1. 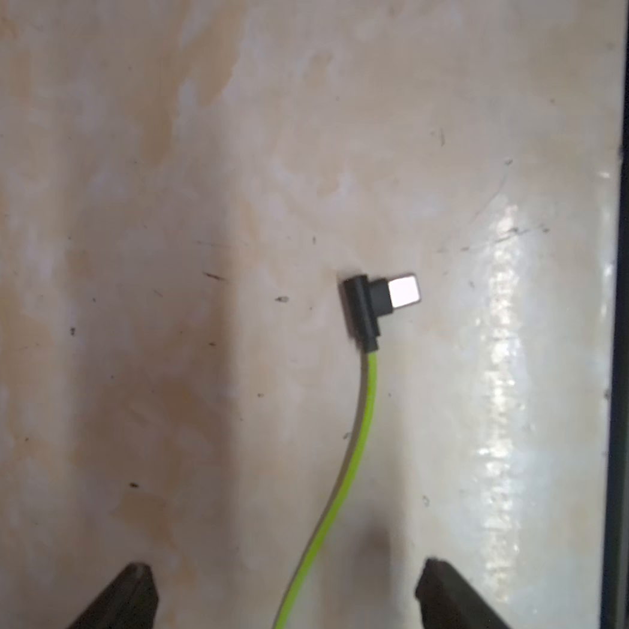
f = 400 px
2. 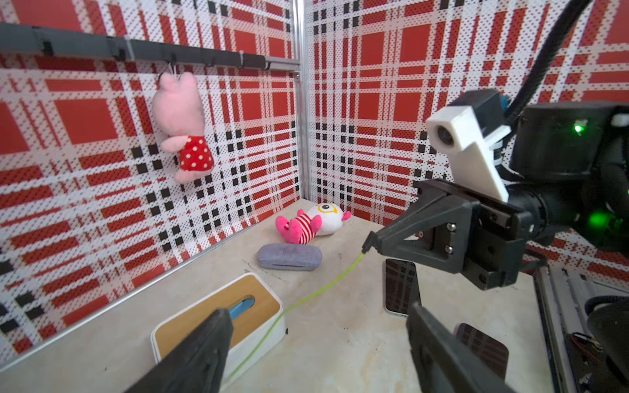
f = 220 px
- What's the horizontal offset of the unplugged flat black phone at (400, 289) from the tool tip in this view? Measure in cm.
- right by 17.6 cm
